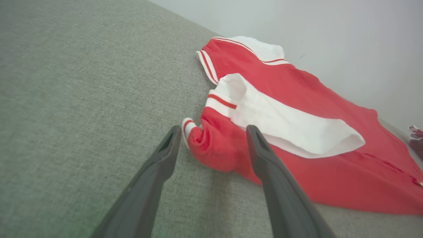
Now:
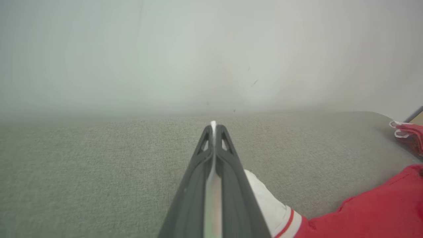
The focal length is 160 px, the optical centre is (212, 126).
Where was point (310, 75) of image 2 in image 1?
[367, 63]
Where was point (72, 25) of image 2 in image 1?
out of view
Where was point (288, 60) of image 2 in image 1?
[353, 39]
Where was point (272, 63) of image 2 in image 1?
[337, 37]
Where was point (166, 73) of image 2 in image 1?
[248, 11]
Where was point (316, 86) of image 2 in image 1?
[368, 78]
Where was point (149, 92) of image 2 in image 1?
[227, 24]
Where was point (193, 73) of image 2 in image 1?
[268, 20]
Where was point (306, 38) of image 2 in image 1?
[377, 24]
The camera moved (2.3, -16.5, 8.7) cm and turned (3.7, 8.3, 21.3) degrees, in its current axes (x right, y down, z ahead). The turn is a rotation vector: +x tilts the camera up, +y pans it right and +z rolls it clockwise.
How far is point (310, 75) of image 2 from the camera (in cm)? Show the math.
Match in image 1: (367, 63)
Lens distortion: too large to triangulate
Estimated depth ≈ 48.0 cm
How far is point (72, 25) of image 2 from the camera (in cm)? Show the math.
Match in image 1: out of view, so can't triangulate
Estimated depth ≈ 25.4 cm
